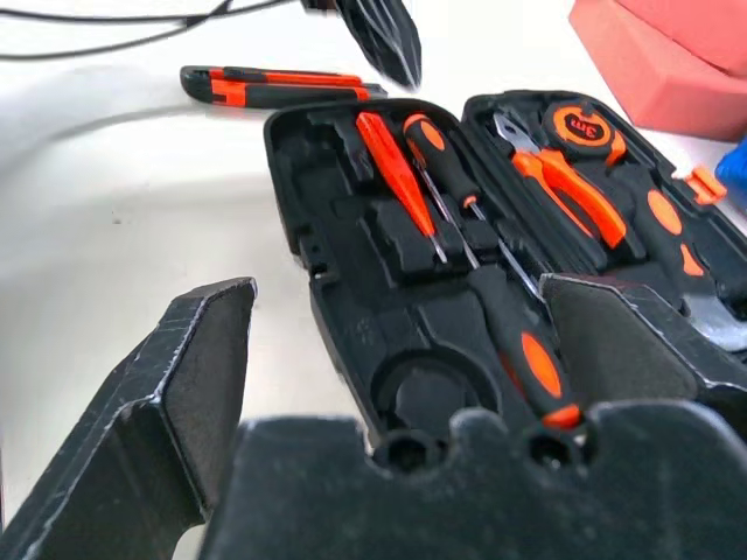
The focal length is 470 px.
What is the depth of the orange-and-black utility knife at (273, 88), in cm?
33.6
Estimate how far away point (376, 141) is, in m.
0.29
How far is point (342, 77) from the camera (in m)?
0.35
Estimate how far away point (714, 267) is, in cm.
27.7
